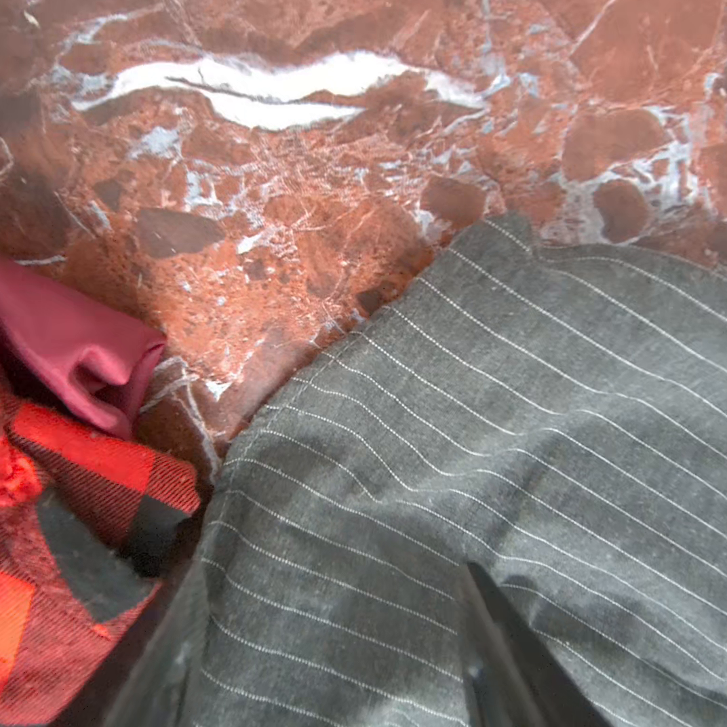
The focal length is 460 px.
The plain dark-red cloth at (73, 347) lands on which side, left or right, if the image is flipped side-to-side? Answer: right
Which vertical edge of the frame is the closest one to the plain dark-red cloth at (73, 347), right or left? Answer: left
